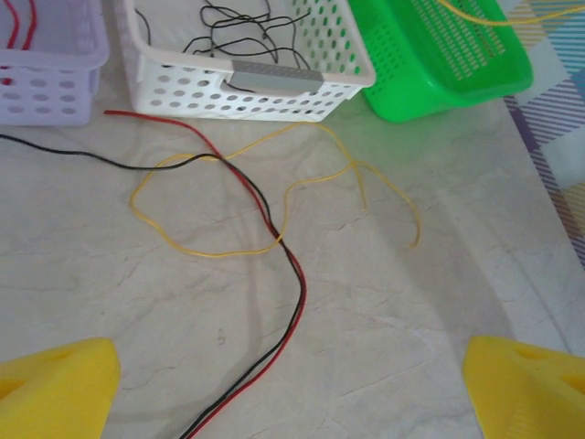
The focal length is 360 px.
### Give the end-effector-frame move to the white basket seen at (x=171, y=82), all three parts.
8.3 cm left / 4.9 cm up / 20.3 cm forward

